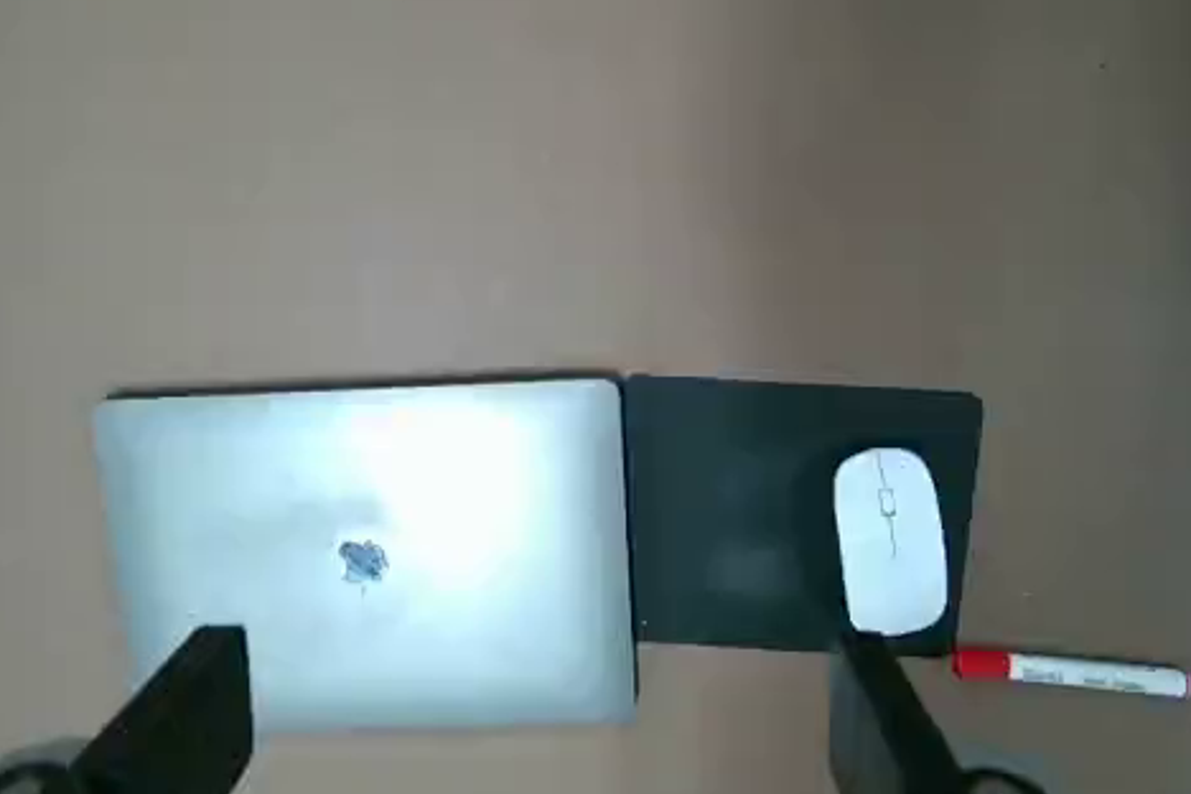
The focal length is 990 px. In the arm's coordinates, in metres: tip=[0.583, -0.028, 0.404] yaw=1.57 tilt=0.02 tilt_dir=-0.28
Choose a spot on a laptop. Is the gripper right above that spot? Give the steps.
Laptop: at (370, 548)
Going straight down, the gripper lands at: (602, 302)
Error right in the image ~ -0.136 m
Error up in the image ~ -0.143 m
Image right, in the arm's axes = (cos(yaw), sin(yaw)) = (cos(1.57), sin(1.57)) = (0.001, 1.000)
Image up, in the arm's axes = (-sin(yaw), cos(yaw)) = (-1.000, 0.001)
Move = error right * image right + error up * image up = -0.136 * (0.001, 1.000) + (-0.143) * (-1.000, 0.001) = (0.143, -0.136) m
New position = tip + move = (0.583, -0.028) + (0.143, -0.136) = (0.726, -0.164) m
Distance to move = sqrt(0.143**2 + (-0.136)**2) = 0.197 m
Lined up (within 0.02 m)? 0.197 >= 0.02, so no
